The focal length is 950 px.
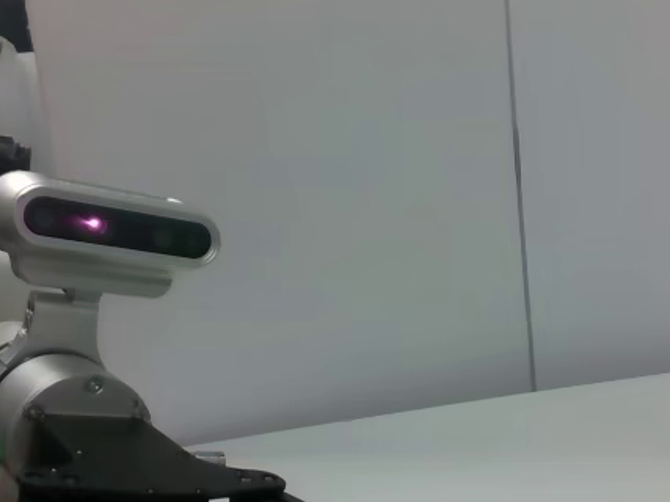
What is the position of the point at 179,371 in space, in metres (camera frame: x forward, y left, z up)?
(0.802, 0.131, -0.101)

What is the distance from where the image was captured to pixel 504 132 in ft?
2.78

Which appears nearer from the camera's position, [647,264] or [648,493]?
[648,493]

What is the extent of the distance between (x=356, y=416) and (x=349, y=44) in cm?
32.5

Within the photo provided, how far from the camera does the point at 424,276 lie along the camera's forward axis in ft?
2.79

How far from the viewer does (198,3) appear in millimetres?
788

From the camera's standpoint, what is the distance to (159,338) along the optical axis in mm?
795

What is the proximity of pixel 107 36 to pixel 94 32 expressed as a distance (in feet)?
0.03

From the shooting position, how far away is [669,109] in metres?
0.86

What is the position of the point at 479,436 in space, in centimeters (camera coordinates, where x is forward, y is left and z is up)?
(70.8, -10.9, -14.0)

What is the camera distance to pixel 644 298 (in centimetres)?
87.1

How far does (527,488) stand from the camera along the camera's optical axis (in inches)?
23.41

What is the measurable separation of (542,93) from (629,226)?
0.15m

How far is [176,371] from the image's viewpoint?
0.80m

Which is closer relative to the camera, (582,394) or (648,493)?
(648,493)

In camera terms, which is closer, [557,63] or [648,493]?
[648,493]

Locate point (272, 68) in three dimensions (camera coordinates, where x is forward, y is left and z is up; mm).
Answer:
(805, 52, 152)

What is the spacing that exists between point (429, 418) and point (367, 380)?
9.6cm

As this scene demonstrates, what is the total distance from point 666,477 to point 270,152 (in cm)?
41.3

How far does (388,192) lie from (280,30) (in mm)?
163

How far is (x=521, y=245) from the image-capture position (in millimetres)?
859
